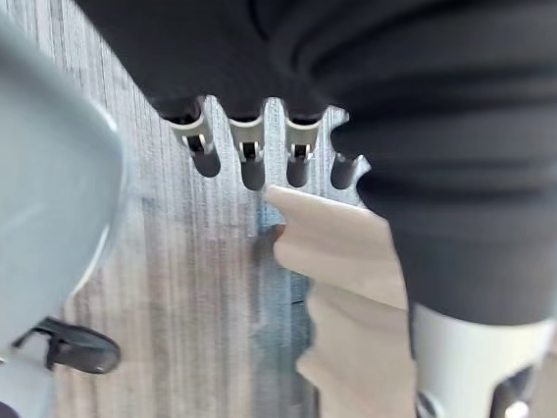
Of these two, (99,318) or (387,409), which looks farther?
(99,318)

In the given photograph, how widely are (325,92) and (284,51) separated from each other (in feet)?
0.042

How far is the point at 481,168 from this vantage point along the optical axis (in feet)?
0.172

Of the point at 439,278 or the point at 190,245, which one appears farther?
the point at 190,245

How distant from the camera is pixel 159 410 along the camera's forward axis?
60.1 cm

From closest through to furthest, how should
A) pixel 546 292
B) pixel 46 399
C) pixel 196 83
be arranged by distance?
pixel 546 292, pixel 196 83, pixel 46 399

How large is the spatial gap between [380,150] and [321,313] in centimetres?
49.9

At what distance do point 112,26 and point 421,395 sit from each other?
12.1cm

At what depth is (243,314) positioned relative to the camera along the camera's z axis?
0.650 m

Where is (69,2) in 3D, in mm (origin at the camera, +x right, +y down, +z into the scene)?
(-336, -330, 497)

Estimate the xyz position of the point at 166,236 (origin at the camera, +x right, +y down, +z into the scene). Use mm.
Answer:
(-218, 55, 580)

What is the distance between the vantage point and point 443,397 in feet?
0.225

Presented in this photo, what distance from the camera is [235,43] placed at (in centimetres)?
7.3

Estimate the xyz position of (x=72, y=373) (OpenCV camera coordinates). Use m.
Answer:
(-0.378, 0.302, 0.541)

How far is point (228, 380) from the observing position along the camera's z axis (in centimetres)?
65.1

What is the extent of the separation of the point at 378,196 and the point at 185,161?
55.8 cm

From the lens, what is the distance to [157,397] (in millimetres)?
598

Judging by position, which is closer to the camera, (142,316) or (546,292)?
(546,292)

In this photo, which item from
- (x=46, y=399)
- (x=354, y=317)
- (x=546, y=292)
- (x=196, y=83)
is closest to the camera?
(x=546, y=292)

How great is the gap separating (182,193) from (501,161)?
1.898ft

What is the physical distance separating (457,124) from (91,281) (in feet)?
2.062

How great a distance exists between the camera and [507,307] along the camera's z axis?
0.058 metres

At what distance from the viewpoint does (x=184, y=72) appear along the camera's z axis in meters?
0.083
